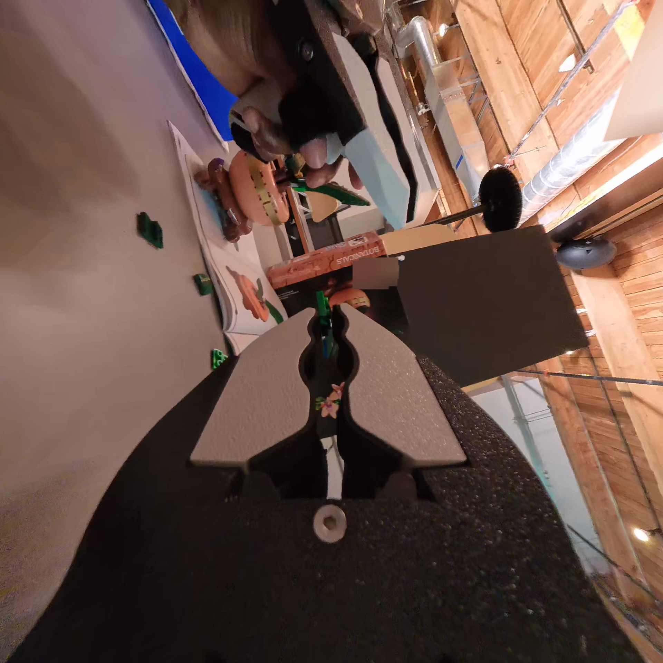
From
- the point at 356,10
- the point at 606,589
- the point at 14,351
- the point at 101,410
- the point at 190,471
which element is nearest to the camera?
the point at 190,471

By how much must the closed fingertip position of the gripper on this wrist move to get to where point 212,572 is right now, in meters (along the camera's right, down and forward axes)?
(-0.017, 0.048, -0.100)

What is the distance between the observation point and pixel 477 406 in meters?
0.077

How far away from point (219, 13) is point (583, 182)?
3760 mm

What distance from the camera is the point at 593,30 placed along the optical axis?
232.6 cm

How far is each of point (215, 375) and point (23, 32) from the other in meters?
0.174

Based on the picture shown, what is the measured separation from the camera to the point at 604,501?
372.6cm

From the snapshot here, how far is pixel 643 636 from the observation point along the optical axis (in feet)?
10.845

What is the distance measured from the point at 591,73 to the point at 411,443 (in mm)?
3989

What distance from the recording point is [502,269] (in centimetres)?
58.1

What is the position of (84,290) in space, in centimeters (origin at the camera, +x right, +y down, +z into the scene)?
(-9.9, -1.6, 11.2)

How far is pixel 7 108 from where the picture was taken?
0.103m

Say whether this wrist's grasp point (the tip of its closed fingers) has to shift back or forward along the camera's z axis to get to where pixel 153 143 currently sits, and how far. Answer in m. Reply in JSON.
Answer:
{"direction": "forward", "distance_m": 0.057}

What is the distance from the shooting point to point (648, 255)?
2.432 m

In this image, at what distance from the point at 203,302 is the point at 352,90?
0.157m

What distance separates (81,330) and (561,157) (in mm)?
2953

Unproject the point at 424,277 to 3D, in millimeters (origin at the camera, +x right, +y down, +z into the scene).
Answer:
(184, -107, 549)

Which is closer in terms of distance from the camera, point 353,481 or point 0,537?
point 0,537

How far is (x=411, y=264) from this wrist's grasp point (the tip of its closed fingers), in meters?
0.453

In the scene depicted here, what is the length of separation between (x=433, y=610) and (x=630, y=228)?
3769 millimetres

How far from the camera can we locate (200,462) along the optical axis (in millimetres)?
63

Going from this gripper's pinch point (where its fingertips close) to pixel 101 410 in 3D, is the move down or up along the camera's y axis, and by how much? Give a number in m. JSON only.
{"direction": "down", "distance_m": 0.040}

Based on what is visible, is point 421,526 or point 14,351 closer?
point 421,526

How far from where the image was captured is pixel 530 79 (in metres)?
3.037

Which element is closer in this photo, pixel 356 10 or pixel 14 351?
pixel 14 351

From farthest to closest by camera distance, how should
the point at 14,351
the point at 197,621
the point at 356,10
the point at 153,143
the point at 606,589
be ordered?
the point at 606,589 > the point at 153,143 > the point at 356,10 > the point at 14,351 > the point at 197,621

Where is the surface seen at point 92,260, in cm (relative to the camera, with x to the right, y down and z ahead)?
(-10.3, -3.1, 12.0)
